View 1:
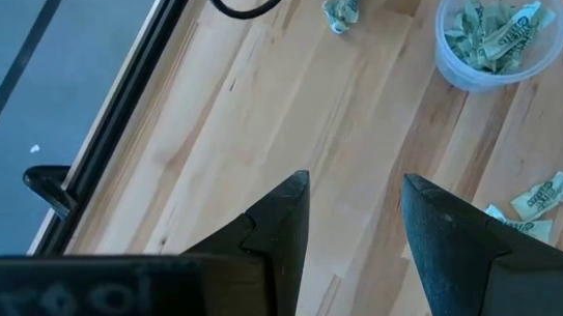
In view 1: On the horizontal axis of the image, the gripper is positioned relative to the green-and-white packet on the left.
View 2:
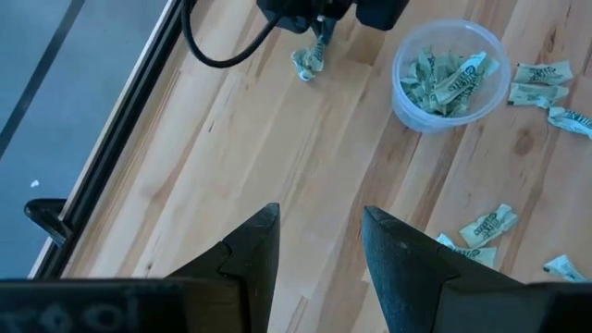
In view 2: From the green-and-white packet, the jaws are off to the left as seen in the photo.
